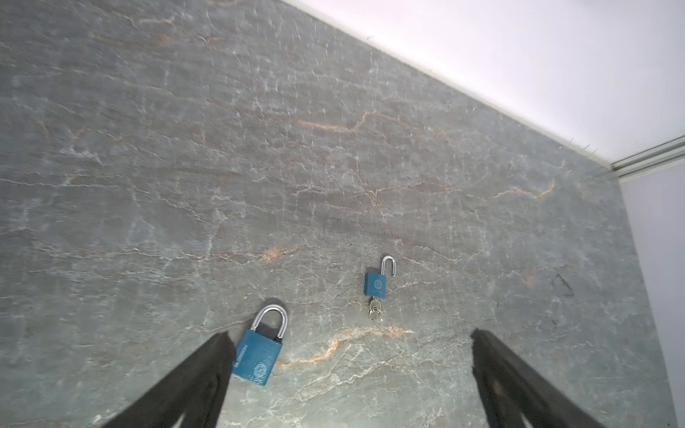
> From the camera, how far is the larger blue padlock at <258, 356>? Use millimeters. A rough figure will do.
About 222mm.
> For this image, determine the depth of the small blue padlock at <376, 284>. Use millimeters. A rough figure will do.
About 281mm.
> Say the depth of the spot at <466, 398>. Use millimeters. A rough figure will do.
About 286mm.
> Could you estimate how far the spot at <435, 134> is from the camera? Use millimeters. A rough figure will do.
About 400mm.
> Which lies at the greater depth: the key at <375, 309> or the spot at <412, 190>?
The spot at <412, 190>.
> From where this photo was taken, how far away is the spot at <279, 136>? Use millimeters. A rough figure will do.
About 310mm.
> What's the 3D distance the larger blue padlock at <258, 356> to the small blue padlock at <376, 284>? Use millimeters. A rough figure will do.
About 139mm.
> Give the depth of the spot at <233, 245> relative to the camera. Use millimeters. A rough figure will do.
About 255mm.
